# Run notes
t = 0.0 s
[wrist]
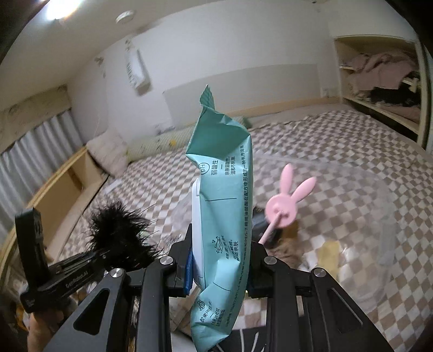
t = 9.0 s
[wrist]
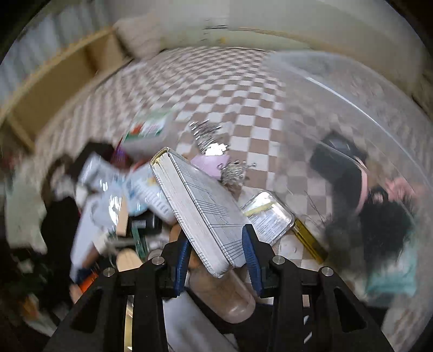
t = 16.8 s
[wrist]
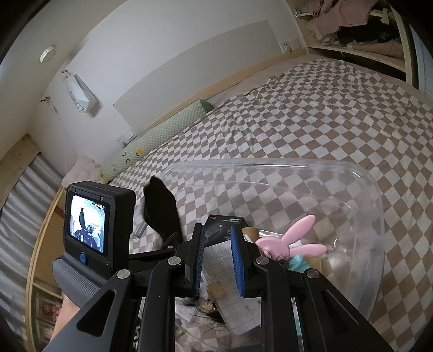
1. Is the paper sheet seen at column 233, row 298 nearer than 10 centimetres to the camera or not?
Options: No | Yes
No
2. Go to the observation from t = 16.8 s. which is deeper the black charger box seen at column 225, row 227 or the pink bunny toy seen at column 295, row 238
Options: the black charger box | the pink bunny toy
the black charger box
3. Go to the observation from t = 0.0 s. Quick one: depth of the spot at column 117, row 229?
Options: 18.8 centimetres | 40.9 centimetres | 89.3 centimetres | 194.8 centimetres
18.8 centimetres
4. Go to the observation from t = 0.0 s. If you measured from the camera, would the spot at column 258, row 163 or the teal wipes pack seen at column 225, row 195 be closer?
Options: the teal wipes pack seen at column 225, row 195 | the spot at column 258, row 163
the teal wipes pack seen at column 225, row 195
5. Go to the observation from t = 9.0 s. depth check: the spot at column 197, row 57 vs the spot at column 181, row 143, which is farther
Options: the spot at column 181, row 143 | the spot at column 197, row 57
the spot at column 197, row 57
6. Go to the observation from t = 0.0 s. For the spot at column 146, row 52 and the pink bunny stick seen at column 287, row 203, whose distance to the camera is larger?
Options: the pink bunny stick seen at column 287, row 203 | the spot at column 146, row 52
the spot at column 146, row 52
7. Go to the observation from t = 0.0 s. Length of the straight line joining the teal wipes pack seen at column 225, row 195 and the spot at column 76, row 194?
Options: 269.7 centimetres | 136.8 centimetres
136.8 centimetres
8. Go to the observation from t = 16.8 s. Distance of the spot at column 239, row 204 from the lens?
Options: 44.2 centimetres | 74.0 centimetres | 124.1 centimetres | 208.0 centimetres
44.2 centimetres
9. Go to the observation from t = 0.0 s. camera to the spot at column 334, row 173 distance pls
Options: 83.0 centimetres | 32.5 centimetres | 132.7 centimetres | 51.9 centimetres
51.9 centimetres
